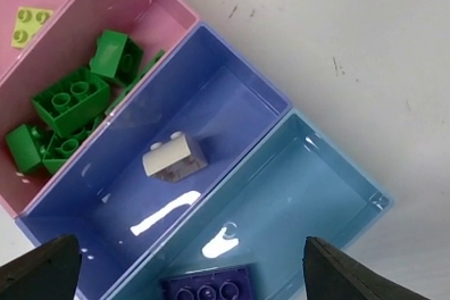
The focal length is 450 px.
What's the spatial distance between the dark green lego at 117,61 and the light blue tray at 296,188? approximately 15.0 cm
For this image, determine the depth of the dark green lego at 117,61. approximately 30.6 cm
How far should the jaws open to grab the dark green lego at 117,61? approximately 3.2 cm
